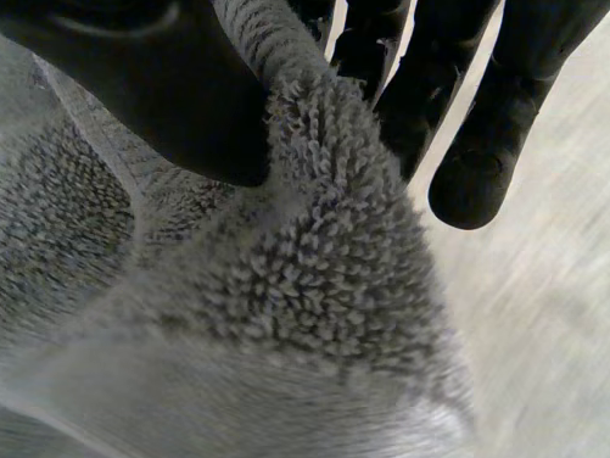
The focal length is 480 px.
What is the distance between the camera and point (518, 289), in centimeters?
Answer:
52.2
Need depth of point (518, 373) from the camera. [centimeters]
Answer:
49.6
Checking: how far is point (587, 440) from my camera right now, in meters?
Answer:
0.461
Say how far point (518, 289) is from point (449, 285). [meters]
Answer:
0.073
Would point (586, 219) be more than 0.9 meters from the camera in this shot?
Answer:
no
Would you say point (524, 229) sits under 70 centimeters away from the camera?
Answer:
yes
